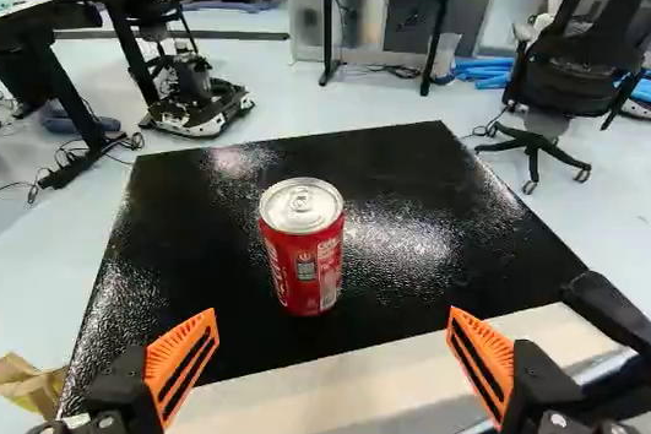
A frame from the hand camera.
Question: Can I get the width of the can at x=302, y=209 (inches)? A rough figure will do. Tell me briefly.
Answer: My estimate is 2in.

